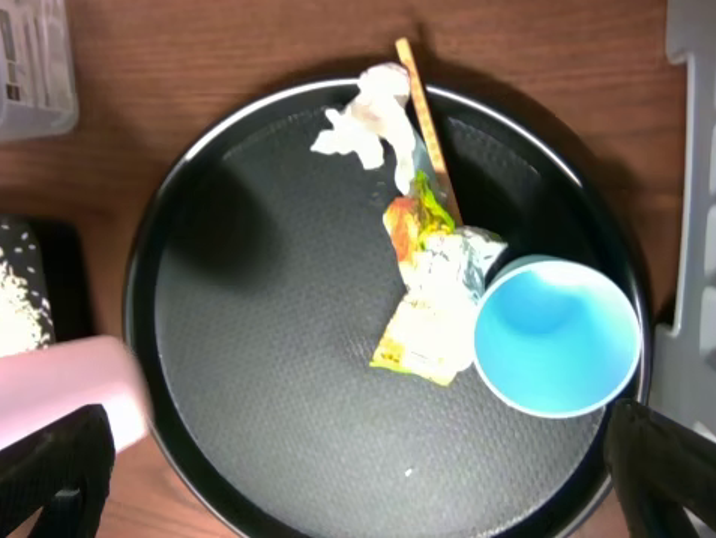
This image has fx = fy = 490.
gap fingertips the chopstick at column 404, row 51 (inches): 10
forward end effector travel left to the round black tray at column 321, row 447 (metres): 0.20
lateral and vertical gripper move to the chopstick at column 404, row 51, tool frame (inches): right 1; up 3
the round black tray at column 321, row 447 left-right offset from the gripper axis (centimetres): left 3
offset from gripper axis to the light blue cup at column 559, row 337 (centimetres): right 12; down 9
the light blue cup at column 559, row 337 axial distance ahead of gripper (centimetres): 18
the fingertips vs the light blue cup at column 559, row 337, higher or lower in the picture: lower
